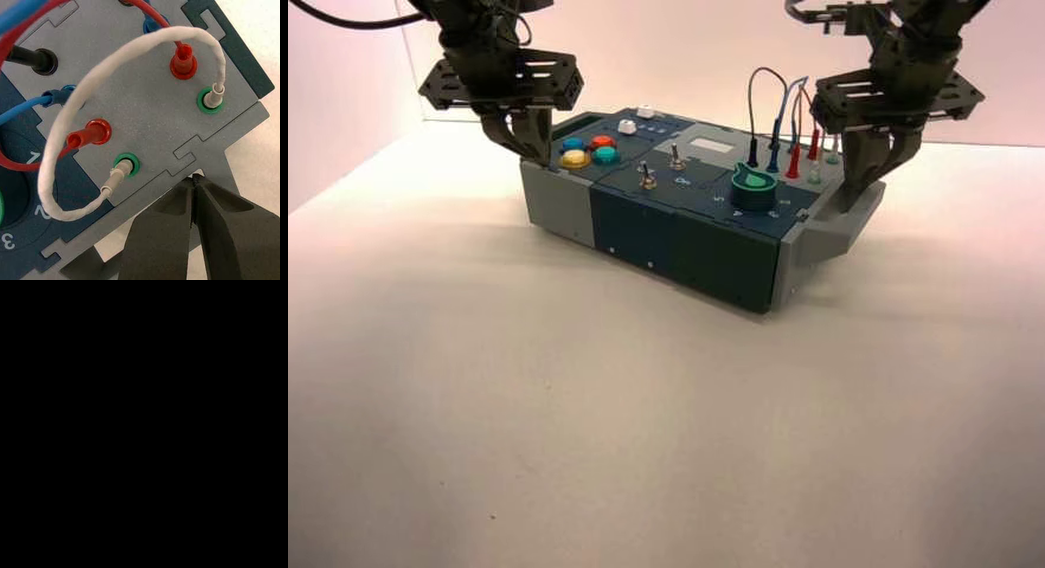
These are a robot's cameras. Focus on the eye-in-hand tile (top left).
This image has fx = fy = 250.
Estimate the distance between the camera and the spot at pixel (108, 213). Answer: I'd say 0.149 metres.
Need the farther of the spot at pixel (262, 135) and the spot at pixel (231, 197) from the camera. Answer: The more distant is the spot at pixel (262, 135).
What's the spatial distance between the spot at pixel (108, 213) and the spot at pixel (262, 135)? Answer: That's roughly 0.138 metres.
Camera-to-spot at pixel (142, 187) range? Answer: It's about 0.143 metres away.
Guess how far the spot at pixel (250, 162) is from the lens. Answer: 0.201 metres from the camera.
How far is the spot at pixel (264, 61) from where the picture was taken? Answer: 0.187 metres, roughly.
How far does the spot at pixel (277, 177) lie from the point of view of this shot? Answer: Around 0.199 metres.
